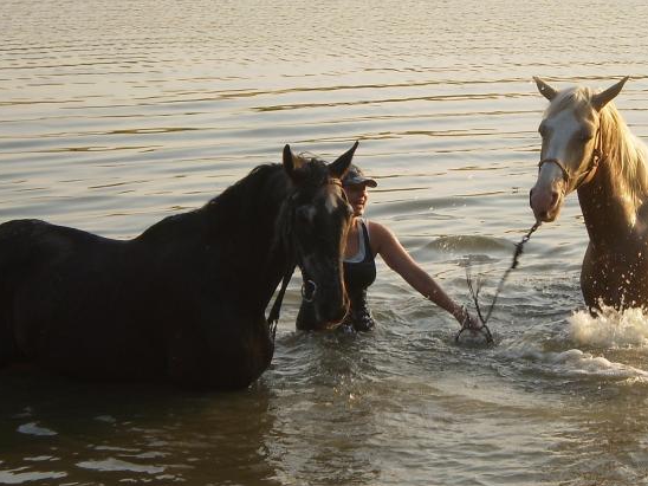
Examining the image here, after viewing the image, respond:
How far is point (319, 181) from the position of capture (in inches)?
251

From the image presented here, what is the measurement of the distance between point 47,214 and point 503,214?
3.56 meters

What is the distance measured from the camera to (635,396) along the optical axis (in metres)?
7.10

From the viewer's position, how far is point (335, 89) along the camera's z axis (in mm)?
15153

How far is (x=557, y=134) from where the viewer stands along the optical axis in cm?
716

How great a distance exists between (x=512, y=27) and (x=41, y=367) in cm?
1169

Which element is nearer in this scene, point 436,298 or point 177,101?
point 436,298

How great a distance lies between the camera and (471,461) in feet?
20.8

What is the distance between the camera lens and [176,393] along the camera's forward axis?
24.1 feet

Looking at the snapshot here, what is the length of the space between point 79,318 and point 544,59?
9.72 m

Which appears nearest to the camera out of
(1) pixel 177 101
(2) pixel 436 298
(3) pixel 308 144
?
(2) pixel 436 298

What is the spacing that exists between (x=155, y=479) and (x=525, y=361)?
8.01ft

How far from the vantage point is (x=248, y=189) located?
6.95 meters

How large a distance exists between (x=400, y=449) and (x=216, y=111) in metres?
8.36

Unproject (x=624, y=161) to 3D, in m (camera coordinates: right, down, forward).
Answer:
(1.65, -0.45, 7.69)

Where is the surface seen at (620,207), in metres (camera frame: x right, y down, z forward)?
(1.63, -0.20, 7.71)

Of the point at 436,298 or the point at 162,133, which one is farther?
the point at 162,133

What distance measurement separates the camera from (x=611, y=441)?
21.5ft

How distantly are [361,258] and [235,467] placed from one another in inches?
82.7

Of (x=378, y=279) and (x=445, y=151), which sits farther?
(x=445, y=151)

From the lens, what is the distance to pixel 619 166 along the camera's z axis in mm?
7640

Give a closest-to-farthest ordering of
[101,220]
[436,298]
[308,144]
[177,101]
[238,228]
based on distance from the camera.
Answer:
[238,228], [436,298], [101,220], [308,144], [177,101]

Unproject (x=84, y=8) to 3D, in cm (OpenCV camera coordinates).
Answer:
(-338, -330, 2028)
